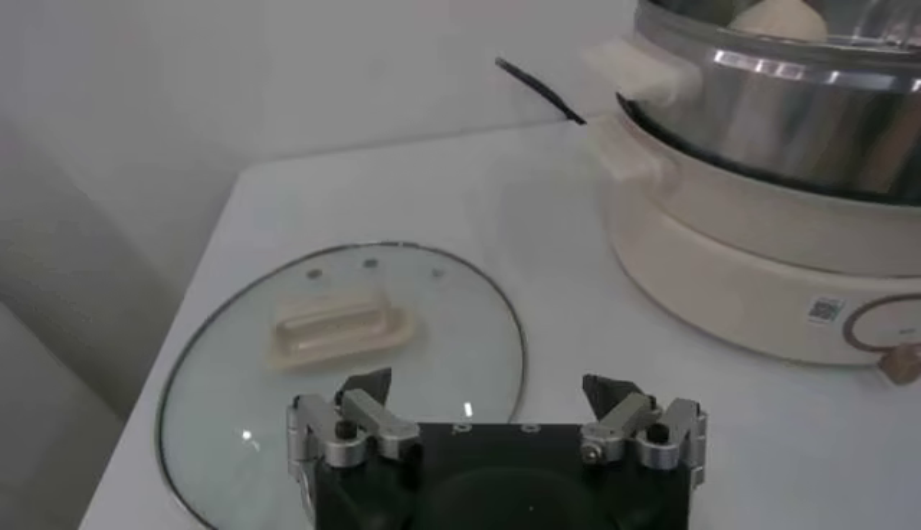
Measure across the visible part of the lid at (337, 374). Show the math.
True size ≈ 27.7 cm
Opposite edges: (161, 467), (499, 289)
Apparent size = √((499 − 161)² + (467 − 289)²) = 382 px
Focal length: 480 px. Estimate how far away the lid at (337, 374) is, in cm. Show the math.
Distance from the camera = focal length × true size ÷ apparent size = 480 × 27.7 ÷ 382 = 34.8 cm
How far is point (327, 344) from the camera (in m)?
0.34
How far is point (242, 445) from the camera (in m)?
0.32
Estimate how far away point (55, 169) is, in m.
0.58
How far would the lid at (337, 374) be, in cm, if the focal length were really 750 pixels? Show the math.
Distance from the camera = focal length × true size ÷ apparent size = 750 × 27.7 ÷ 382 = 54.4 cm
